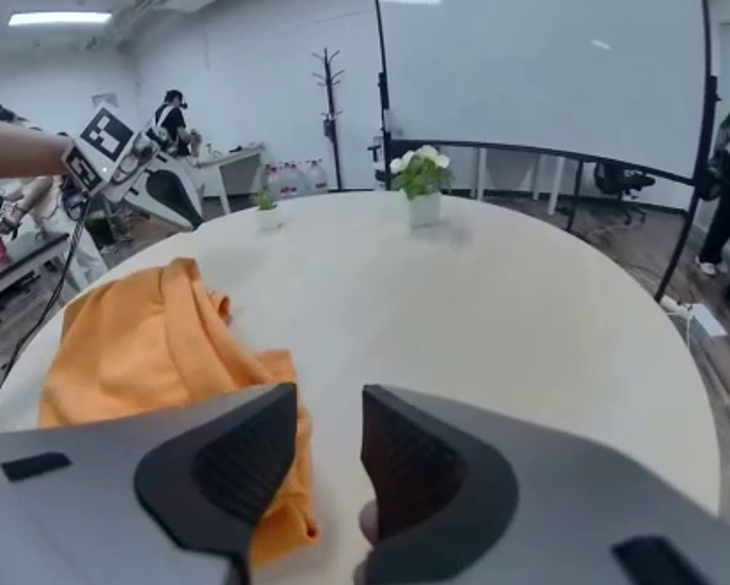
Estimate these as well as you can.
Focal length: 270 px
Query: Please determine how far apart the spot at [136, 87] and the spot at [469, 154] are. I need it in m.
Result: About 5.55m.
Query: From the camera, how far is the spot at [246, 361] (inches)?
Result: About 9in.
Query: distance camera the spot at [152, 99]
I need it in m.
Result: About 2.92m.
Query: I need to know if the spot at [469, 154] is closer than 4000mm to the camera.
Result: Yes.
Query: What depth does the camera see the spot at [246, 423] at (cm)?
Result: About 8cm.
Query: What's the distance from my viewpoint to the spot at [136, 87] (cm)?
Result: About 283cm.
